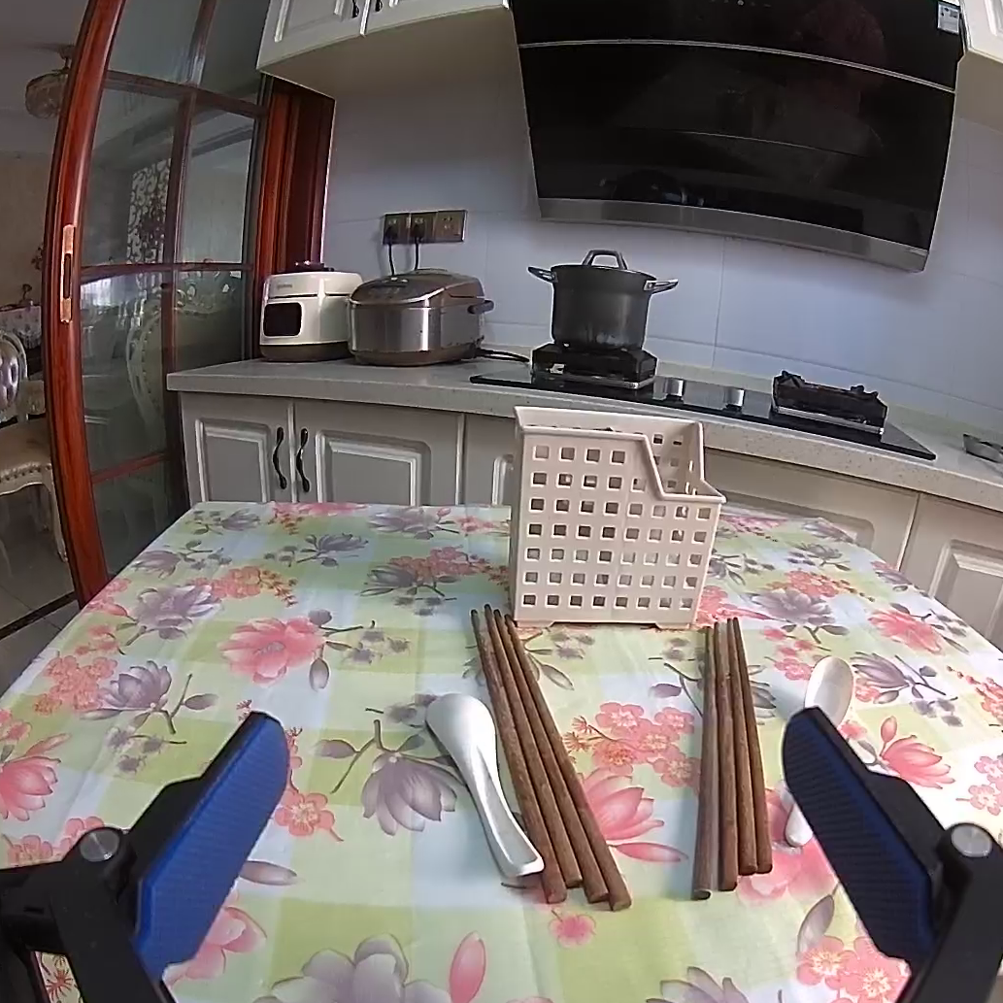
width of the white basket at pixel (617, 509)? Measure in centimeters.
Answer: 14.5
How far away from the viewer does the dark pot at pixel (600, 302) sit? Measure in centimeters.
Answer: 104.7
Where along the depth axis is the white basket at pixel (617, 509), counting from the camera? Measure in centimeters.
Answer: 40.8
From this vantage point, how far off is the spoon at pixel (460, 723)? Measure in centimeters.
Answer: 30.6
